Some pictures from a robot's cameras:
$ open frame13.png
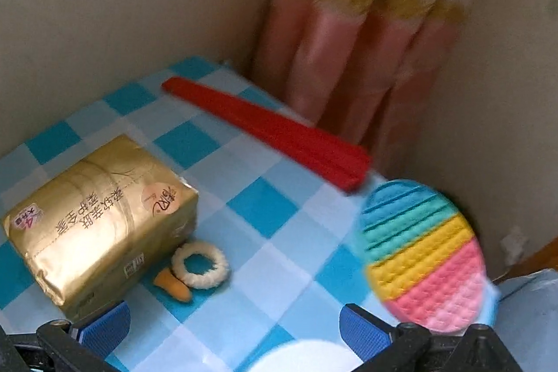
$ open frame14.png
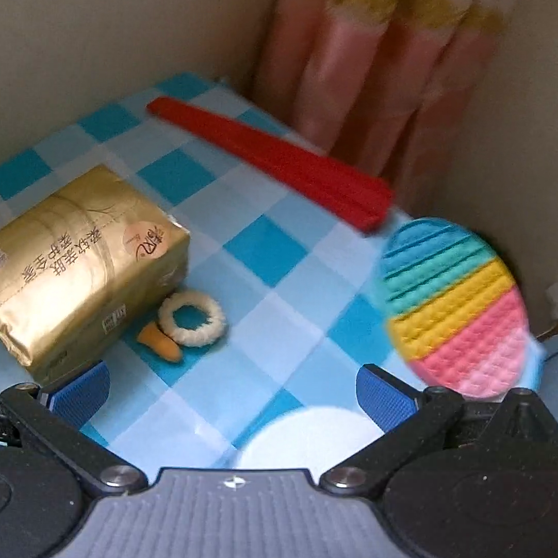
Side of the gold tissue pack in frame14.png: left.
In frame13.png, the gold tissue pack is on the left.
